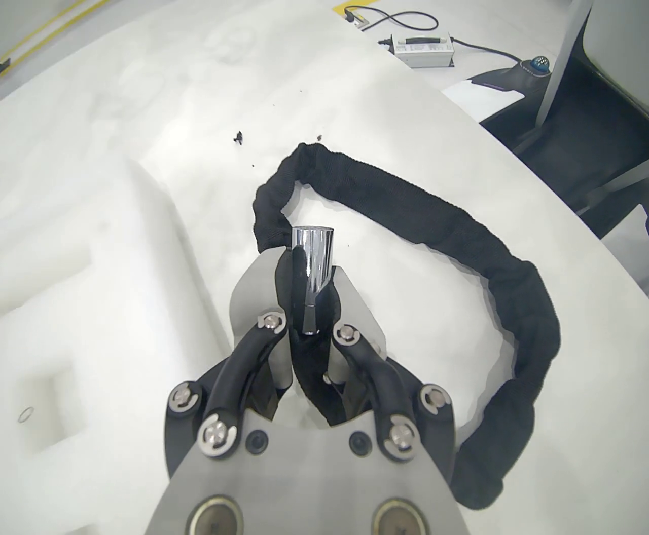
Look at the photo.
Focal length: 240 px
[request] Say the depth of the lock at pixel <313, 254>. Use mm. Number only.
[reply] 111
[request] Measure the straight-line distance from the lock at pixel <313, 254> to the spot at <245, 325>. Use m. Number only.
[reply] 0.042
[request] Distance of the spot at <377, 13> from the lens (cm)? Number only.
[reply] 116.2
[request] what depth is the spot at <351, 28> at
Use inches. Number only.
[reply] 10.2
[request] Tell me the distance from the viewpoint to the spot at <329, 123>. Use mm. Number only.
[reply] 217
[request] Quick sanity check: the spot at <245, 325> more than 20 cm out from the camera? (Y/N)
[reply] N
